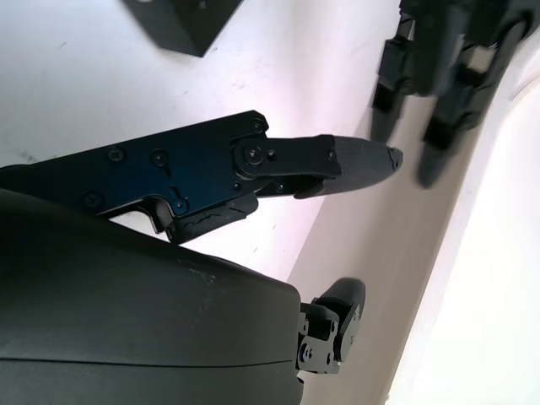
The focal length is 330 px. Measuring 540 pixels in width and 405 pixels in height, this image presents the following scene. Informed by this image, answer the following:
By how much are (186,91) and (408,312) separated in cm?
56.8

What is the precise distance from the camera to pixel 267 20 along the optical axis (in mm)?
352

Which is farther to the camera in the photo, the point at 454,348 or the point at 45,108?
the point at 454,348

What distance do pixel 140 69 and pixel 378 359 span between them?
0.61 meters

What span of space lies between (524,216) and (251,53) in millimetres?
654

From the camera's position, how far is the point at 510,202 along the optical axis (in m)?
0.67

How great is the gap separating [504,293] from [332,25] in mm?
578

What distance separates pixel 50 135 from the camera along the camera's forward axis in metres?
0.20

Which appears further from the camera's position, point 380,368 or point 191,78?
point 380,368

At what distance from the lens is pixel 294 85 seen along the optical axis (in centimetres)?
47.2

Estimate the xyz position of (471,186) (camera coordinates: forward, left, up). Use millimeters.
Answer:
(618, -364, 30)

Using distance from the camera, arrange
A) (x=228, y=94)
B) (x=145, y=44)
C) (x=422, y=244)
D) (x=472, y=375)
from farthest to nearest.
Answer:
(x=422, y=244), (x=472, y=375), (x=228, y=94), (x=145, y=44)

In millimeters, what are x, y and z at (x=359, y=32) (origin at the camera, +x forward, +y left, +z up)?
(633, -157, 328)

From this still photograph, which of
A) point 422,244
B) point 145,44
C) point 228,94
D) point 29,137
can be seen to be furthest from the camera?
point 422,244

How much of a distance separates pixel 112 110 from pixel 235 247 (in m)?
0.23

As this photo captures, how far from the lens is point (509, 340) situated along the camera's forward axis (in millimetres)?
609

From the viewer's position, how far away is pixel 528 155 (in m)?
0.72

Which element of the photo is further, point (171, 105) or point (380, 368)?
point (380, 368)

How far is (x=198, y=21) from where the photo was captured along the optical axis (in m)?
0.22

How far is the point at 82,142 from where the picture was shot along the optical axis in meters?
0.22

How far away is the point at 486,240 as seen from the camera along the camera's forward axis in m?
0.64

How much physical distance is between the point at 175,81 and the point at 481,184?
63.6cm

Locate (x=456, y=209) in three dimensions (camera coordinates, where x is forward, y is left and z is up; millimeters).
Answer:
(605, -330, -12)
